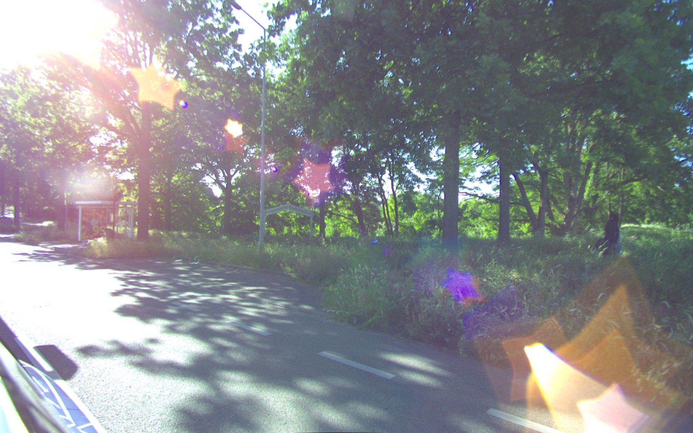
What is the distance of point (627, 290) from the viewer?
5.14 metres

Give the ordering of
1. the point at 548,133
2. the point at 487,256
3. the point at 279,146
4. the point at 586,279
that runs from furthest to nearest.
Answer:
the point at 279,146, the point at 487,256, the point at 548,133, the point at 586,279

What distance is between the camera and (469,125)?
577 cm

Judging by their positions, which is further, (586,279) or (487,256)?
(487,256)

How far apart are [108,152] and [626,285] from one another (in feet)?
99.7

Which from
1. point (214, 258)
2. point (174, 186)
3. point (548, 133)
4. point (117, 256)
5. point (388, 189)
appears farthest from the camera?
point (174, 186)

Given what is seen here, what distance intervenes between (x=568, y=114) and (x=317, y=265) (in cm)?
609

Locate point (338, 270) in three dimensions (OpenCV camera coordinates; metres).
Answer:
(-0.06, 1.28, 8.55)

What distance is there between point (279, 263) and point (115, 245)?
8.37 meters

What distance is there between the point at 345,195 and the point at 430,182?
7.16 metres

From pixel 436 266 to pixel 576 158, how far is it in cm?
1734

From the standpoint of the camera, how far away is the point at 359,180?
55.7 ft

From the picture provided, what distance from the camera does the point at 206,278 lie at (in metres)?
9.93

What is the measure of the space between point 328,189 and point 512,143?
43.2 feet

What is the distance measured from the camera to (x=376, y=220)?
28324 mm

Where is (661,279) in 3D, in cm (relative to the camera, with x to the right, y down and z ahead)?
(474, 92, 534)

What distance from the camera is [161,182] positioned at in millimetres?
32522

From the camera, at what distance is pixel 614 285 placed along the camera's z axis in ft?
16.2

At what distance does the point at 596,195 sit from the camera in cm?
3337

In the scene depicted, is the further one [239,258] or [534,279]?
[239,258]

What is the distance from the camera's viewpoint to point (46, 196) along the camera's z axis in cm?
3797

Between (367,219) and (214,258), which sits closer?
(214,258)

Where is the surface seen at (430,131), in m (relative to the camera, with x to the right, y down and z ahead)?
(1.58, -1.43, 6.37)
